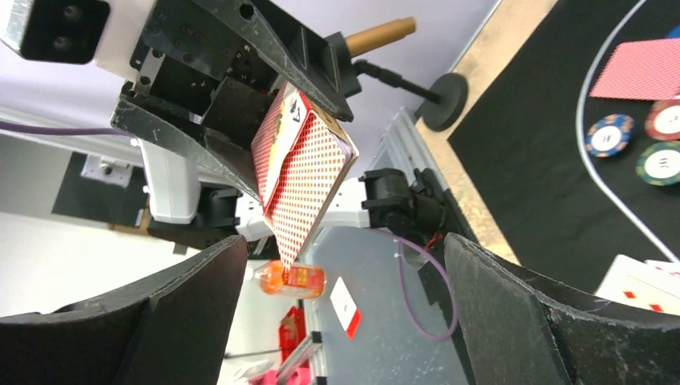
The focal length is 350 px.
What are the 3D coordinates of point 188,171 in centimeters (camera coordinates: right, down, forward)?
(-18.8, -3.1, 41.3)

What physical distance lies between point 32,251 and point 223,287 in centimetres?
287.3

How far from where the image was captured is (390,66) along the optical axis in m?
0.698

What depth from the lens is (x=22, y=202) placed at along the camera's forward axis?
92.19 inches

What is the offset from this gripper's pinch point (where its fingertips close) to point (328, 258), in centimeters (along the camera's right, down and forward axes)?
(-4.6, 13.8, 78.5)

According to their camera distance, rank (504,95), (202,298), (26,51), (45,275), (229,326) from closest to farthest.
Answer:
(202,298) < (229,326) < (26,51) < (504,95) < (45,275)

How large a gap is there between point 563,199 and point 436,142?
27.3 cm

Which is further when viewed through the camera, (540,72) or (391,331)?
(391,331)

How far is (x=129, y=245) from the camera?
7.943ft

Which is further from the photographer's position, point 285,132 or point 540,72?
point 540,72

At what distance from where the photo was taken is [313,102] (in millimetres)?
185

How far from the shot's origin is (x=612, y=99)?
383 mm

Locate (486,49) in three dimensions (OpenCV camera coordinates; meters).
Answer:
(0.236, -0.250, 0.584)

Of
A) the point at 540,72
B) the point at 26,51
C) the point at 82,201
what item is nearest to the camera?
the point at 26,51

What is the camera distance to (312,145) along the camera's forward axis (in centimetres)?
16.0

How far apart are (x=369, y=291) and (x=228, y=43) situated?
59.2 cm

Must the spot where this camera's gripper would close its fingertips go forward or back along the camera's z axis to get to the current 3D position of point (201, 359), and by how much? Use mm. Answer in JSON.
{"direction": "back", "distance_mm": 47}

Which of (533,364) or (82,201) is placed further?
(82,201)

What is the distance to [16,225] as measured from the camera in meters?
2.244

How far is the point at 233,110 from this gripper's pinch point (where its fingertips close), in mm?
150

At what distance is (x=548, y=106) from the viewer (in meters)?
0.454

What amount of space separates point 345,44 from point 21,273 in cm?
263.1

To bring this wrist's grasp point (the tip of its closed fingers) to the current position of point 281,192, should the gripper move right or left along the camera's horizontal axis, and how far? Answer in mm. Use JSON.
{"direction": "left", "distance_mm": 31}

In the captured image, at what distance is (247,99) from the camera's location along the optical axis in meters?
0.242

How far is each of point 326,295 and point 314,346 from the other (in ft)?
0.403

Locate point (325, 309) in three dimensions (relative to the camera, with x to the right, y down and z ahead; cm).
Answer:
(-5.2, 28.2, 87.7)

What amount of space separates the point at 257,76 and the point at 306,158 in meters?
0.121
